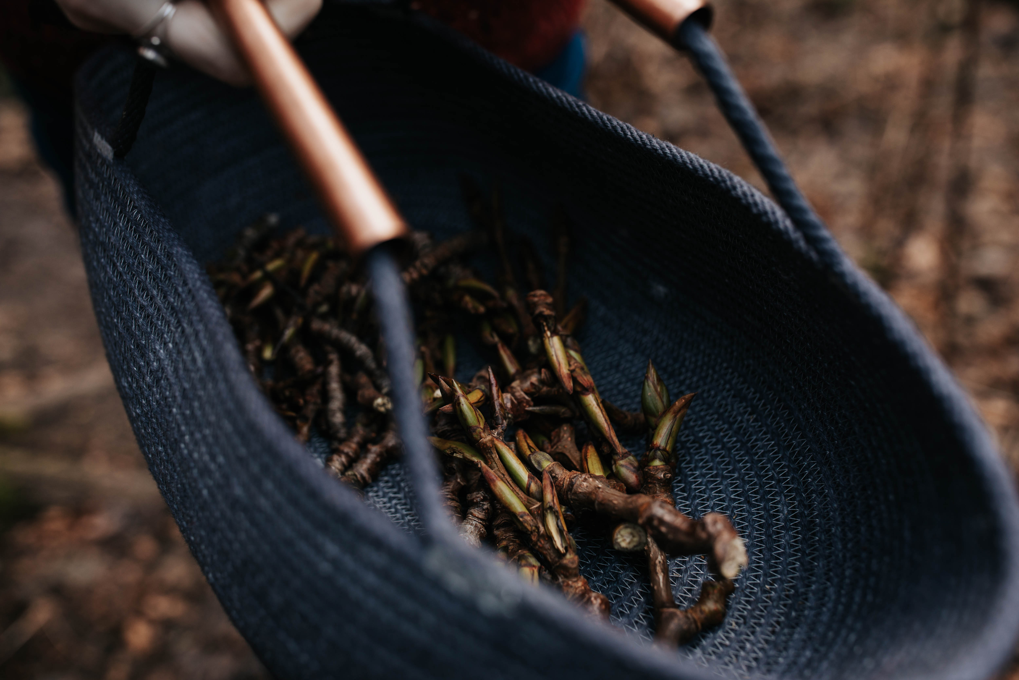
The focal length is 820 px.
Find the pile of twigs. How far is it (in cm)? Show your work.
Position in the image: (520, 395)
Opposite edges: (238, 244), (736, 574)
Apparent size = √((736 - 238)² + (574 - 244)²) = 597 px
True size ≈ 21.0 cm
Depth = focal length · true size / apparent size = 820 · 21.0 / 597 = 28.8 cm
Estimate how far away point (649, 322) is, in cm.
31.2
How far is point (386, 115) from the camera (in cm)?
37.7
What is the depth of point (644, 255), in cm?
30.6
